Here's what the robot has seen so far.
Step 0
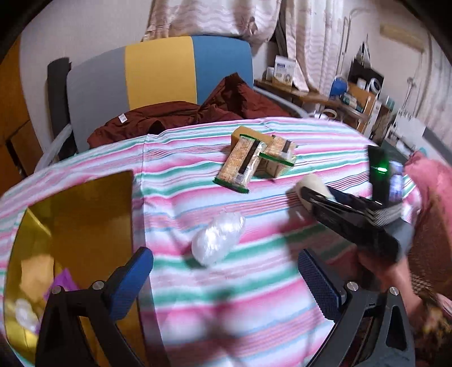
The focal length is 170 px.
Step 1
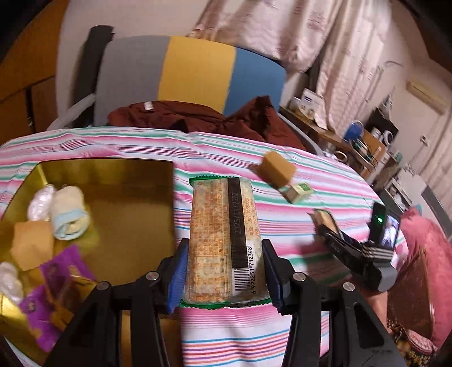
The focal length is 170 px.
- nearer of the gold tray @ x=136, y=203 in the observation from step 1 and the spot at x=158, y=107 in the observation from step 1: The gold tray @ x=136, y=203 in the observation from step 1.
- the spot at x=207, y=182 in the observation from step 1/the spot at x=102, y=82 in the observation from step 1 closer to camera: The spot at x=207, y=182 in the observation from step 1.
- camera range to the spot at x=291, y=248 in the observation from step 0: 21.2 centimetres.
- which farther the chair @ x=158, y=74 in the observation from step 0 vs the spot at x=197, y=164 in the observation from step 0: The chair @ x=158, y=74 in the observation from step 0.
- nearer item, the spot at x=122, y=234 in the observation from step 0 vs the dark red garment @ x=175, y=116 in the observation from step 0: The spot at x=122, y=234 in the observation from step 0.
